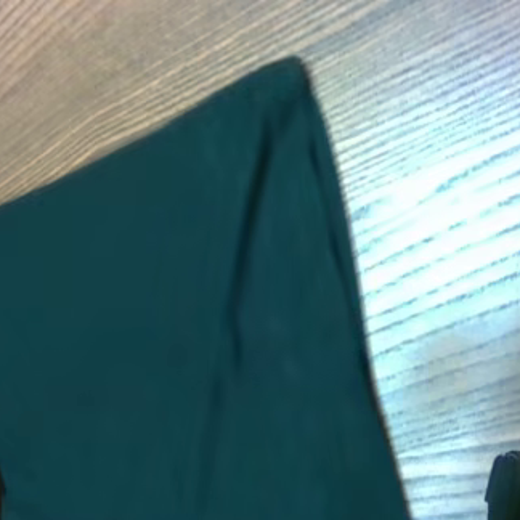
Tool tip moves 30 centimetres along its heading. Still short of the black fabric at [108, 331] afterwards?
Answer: no
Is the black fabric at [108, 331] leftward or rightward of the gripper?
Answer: left
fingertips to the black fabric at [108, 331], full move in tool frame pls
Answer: 8.7 centimetres to the left / 9.1 centimetres down / 21.5 centimetres forward
